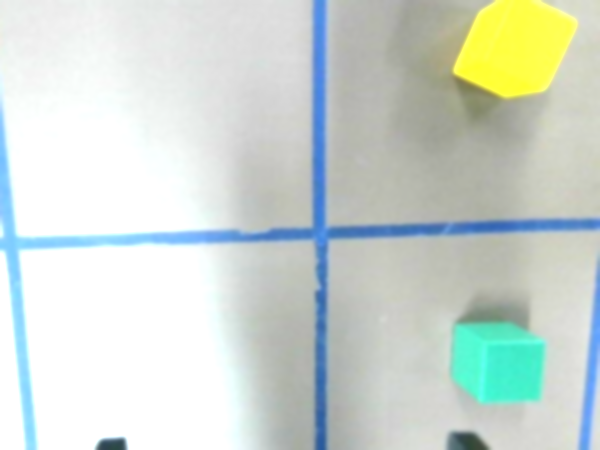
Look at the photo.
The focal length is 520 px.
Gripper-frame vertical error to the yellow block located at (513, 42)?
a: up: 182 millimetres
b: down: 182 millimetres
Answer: a
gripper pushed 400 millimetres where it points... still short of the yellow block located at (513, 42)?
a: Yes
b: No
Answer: b
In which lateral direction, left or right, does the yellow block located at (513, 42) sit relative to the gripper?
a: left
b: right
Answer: b
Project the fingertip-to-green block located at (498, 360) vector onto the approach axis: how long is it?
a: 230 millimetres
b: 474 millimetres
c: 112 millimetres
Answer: a
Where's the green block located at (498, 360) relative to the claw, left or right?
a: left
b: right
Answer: b
